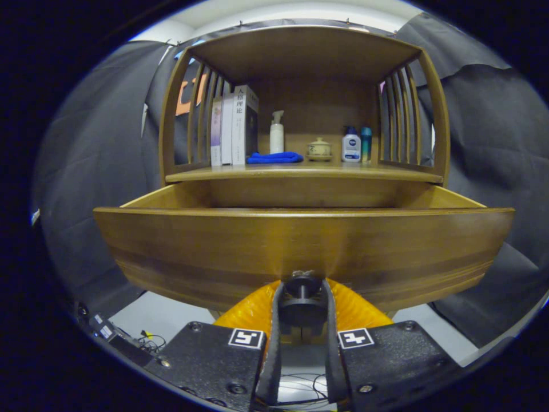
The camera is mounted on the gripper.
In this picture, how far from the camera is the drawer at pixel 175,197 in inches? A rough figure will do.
approx. 13 inches
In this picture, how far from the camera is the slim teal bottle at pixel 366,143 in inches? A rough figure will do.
approx. 20 inches
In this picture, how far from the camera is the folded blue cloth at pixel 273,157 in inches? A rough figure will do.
approx. 19 inches
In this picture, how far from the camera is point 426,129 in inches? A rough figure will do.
approx. 25 inches
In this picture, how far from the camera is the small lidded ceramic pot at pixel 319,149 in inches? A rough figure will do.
approx. 20 inches
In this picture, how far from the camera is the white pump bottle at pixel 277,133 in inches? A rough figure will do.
approx. 21 inches
